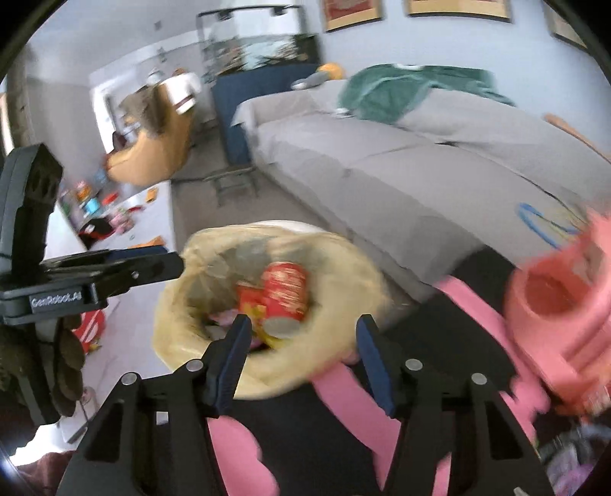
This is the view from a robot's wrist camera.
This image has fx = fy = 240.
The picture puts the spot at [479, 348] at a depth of 168 mm.
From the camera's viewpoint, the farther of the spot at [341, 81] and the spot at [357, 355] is the spot at [341, 81].
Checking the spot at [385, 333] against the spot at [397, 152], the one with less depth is the spot at [385, 333].
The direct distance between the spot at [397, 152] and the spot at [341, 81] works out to 1042 mm.
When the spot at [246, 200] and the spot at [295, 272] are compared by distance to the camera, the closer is the spot at [295, 272].
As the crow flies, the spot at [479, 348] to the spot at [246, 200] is 1511 mm.
